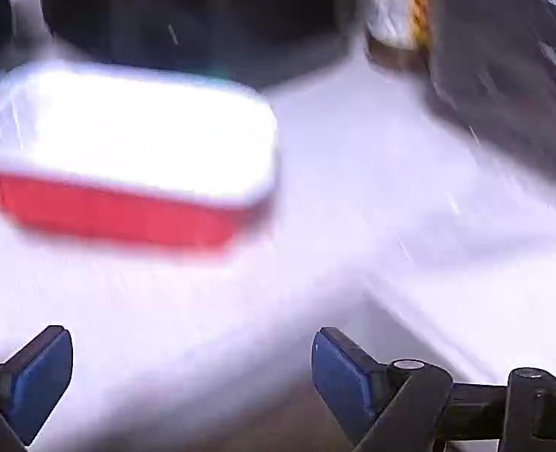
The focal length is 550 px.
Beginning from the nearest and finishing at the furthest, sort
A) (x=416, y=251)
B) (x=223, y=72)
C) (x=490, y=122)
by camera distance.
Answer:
(x=416, y=251), (x=490, y=122), (x=223, y=72)

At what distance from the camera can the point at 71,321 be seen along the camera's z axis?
0.897 ft

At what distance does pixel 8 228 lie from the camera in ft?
1.092

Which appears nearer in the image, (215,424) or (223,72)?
(215,424)

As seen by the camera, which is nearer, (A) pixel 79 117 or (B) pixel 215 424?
(B) pixel 215 424

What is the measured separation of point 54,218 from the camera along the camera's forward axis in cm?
29.7

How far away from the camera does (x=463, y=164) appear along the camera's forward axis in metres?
0.379

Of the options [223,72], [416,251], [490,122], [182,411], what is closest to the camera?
[182,411]

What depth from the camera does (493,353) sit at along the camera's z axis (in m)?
0.255

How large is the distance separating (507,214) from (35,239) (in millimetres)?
298

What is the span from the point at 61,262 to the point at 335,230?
6.39 inches

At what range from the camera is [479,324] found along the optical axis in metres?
0.270

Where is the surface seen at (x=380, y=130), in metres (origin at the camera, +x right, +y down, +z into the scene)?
(0.079, -0.072, 0.418)

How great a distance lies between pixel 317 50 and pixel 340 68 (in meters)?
0.048

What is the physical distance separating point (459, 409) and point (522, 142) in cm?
29.9

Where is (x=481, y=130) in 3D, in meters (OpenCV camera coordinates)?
(0.144, -0.064, 0.367)

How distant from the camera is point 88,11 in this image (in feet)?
1.351

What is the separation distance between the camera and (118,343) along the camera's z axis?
26.2 centimetres

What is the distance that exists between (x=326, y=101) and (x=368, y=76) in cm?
6.5

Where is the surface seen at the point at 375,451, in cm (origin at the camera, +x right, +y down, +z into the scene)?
(1.4, 3.0, 7.1)

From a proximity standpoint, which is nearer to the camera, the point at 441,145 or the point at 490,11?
the point at 490,11

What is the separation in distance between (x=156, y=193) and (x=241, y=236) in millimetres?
69

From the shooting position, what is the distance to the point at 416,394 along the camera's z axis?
0.087m
